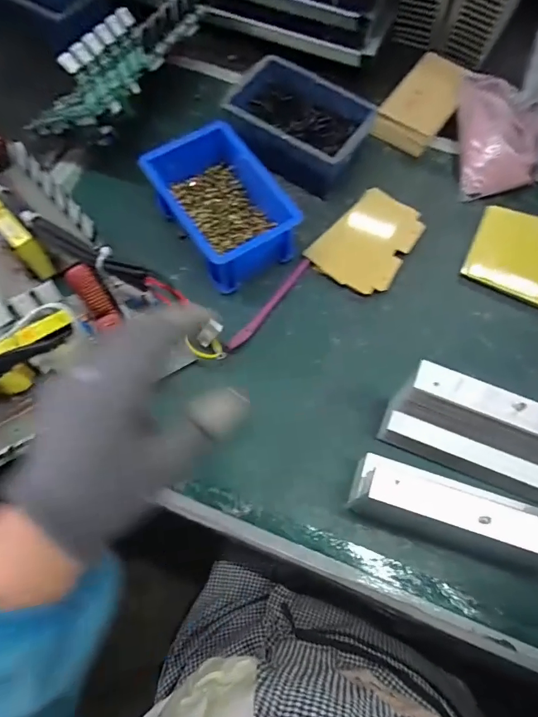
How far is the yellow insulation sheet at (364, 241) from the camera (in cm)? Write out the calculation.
Edges: (391, 197), (338, 284)
Actual size ≈ 10.6 cm
Size in the image = √((391 − 338)² + (284 − 197)²) = 102 px
Focal length ≈ 410 px
Distance = focal length × actual size ÷ size in the image = 410 × 10.6 ÷ 102 = 42.6 cm
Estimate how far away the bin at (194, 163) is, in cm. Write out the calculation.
Edges: (180, 137), (271, 265)
Actual size ≈ 15.6 cm
Size in the image = √((271 − 180)² + (265 − 137)²) = 157 px
Distance = focal length × actual size ÷ size in the image = 410 × 15.6 ÷ 157 = 40.7 cm
